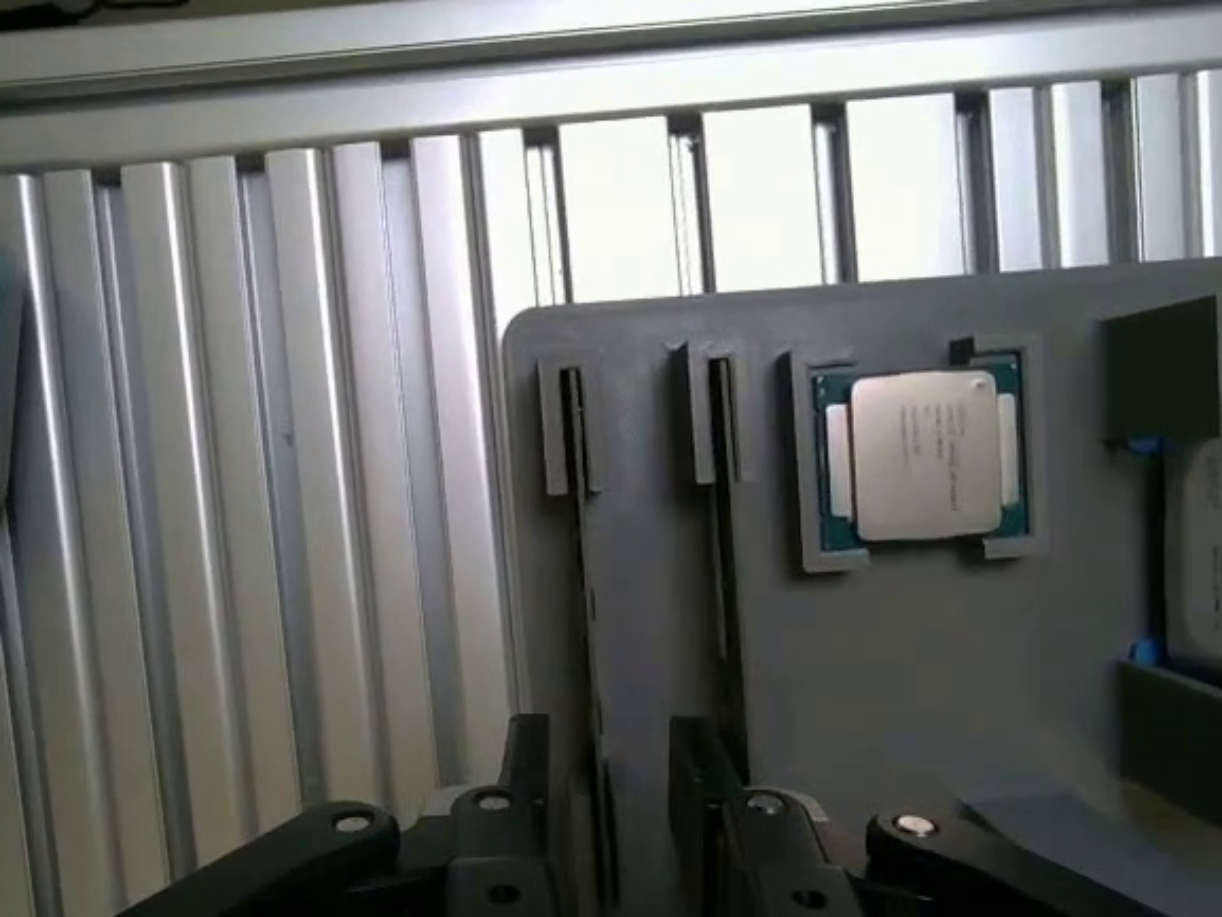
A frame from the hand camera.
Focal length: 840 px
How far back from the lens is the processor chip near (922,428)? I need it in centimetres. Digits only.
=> 21.2
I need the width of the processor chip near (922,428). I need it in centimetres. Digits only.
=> 3.8
